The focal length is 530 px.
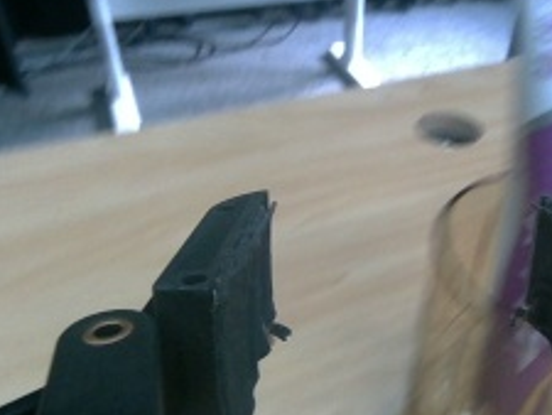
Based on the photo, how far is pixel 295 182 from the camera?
0.345 meters

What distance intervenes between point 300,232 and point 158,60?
171.5 centimetres

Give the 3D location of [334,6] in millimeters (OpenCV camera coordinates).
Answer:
(257, -858, 2275)

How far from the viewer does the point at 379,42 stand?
1966 mm

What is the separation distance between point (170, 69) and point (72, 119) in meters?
0.372

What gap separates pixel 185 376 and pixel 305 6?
2385mm

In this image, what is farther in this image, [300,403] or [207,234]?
[300,403]

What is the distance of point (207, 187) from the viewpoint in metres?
0.344

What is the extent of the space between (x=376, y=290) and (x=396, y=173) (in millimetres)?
107

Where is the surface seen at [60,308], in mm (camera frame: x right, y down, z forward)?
(-103, 49, 274)

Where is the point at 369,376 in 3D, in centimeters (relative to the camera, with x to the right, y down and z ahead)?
(4.2, 7.5, 23.2)

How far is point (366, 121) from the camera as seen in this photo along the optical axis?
0.403 m

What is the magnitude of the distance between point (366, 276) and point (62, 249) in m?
0.165

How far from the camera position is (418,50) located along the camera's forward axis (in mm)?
1915

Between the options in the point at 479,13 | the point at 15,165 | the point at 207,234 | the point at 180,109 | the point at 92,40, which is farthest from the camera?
the point at 479,13

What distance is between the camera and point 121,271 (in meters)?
0.291

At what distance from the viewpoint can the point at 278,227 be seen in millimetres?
312

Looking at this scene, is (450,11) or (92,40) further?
(450,11)

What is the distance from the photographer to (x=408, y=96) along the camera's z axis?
1.416 feet

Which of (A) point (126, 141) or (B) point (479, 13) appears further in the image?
(B) point (479, 13)

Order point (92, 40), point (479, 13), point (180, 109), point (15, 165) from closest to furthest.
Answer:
point (15, 165)
point (180, 109)
point (92, 40)
point (479, 13)

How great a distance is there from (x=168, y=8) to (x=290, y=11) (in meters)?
0.814

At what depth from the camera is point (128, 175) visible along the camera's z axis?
358 mm
